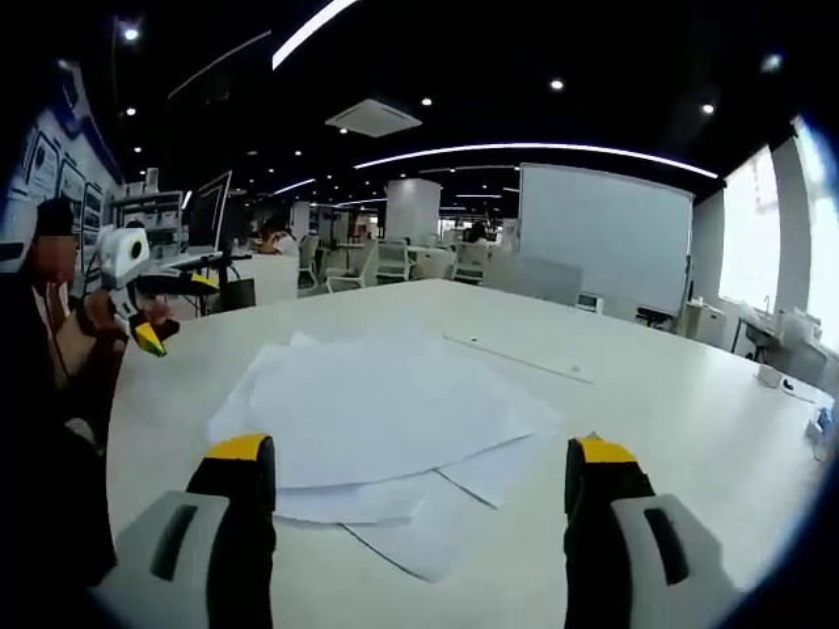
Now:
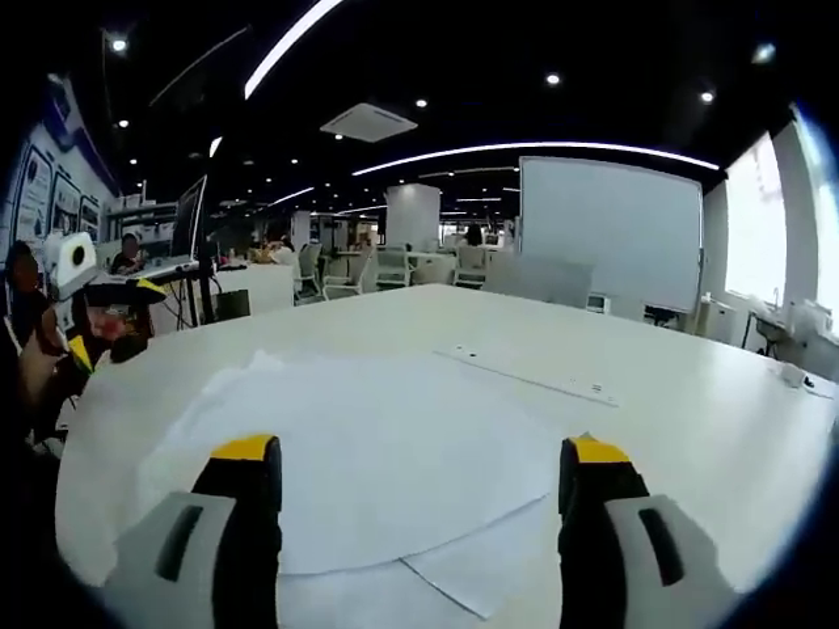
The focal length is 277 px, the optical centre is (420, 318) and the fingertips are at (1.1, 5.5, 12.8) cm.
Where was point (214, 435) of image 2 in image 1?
[268, 403]
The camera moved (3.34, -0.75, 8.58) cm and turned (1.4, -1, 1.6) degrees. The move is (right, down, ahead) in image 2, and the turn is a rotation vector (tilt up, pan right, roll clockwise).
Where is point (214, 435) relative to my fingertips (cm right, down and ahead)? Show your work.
In image 1: (268, 403)
Lens distortion: too large to triangulate
Depth ≈ 19.1 cm
Right of the camera ≈ -19.6 cm
Down from the camera ≈ 11.2 cm
Offset = (right, down, depth) - fingertips = (-19.6, 11.2, 19.1) - (1.1, 5.5, 12.8) = (-20.7, 5.7, 6.3) cm
Would closing now pinch that exact spot? no
